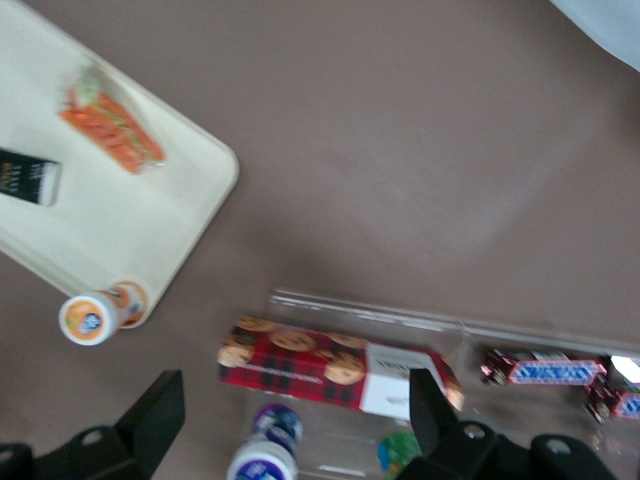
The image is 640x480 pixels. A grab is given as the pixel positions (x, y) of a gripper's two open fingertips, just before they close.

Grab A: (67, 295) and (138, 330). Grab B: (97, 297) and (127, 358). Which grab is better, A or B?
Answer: A

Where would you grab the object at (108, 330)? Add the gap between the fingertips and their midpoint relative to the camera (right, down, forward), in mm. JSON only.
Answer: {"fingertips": [[83, 284], [115, 344]], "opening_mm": 75, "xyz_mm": [-248, 81, 422]}

